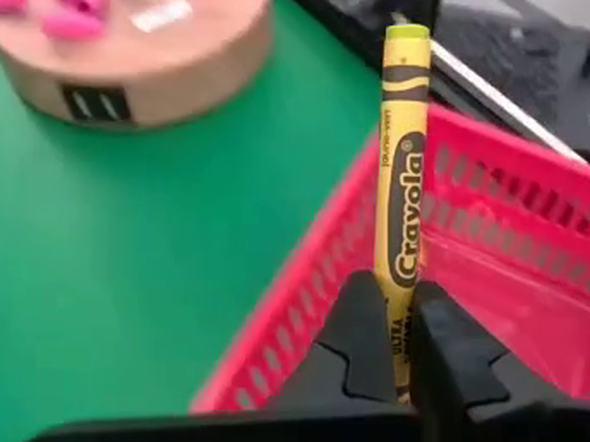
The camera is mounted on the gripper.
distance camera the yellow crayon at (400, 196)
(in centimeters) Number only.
10.0
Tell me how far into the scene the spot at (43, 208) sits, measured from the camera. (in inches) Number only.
9.7
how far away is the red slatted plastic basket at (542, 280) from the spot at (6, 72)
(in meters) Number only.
0.262
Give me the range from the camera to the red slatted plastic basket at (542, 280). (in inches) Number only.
8.4
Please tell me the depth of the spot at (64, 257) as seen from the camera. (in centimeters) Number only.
23.4
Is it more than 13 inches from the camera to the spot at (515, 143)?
No.
